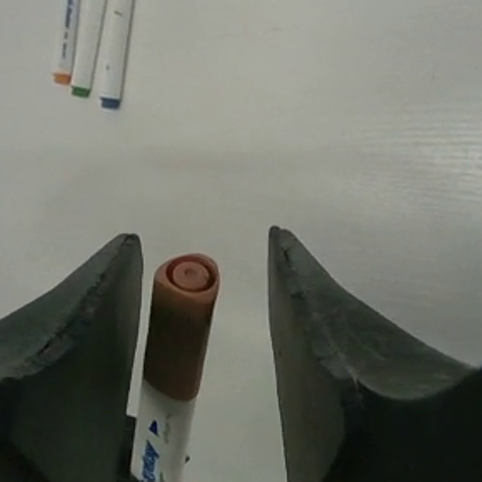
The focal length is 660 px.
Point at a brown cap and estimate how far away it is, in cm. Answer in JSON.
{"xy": [187, 281], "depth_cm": 12.5}
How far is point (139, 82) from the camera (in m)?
0.423
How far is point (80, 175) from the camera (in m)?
0.460
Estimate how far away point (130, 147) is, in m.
0.423
